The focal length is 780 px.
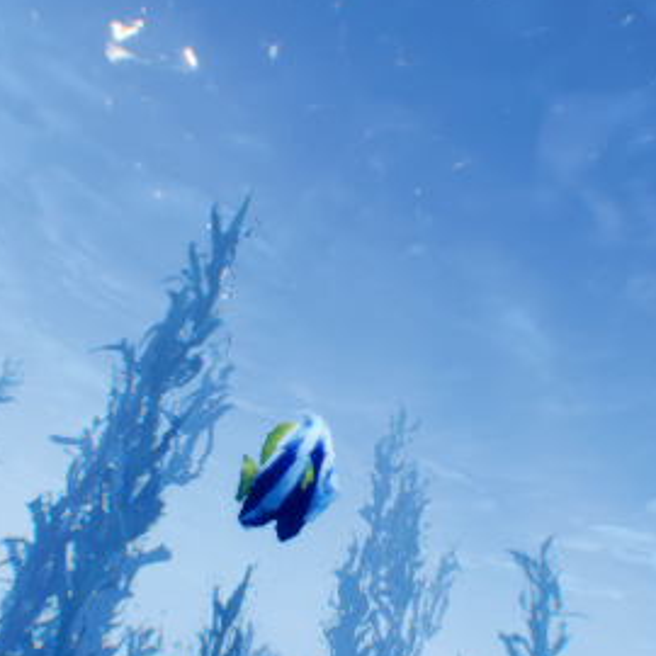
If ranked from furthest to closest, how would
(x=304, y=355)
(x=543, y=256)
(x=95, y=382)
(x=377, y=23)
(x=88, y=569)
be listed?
(x=95, y=382)
(x=304, y=355)
(x=543, y=256)
(x=377, y=23)
(x=88, y=569)

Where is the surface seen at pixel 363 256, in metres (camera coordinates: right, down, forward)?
(0.75, -1.38, 16.44)

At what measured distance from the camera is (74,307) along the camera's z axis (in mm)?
23518

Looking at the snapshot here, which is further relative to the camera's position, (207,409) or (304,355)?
(304,355)

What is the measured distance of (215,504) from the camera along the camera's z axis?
132ft

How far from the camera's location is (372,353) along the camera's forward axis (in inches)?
788

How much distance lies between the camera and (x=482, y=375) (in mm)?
19162

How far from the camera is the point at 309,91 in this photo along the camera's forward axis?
1299 centimetres

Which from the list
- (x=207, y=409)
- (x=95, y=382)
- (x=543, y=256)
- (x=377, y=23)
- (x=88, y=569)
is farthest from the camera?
(x=95, y=382)

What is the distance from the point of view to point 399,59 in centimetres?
1188

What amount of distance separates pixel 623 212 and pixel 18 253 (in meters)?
15.8

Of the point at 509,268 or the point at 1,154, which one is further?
the point at 1,154

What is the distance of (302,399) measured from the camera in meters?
24.1

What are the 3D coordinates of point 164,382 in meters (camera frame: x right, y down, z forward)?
(-1.67, 0.61, 7.96)

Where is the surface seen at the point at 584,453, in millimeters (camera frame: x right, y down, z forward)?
(7091, 3557, 21092)

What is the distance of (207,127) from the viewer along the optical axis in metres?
14.6

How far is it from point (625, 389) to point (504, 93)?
8689 millimetres

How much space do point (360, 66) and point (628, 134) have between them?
4066mm

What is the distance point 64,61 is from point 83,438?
6911 mm

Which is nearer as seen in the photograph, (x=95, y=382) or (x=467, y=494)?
(x=467, y=494)

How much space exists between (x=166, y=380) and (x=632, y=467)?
1671 centimetres

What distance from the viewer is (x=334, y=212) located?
15.5 m

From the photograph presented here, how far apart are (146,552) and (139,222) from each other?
29.3 feet
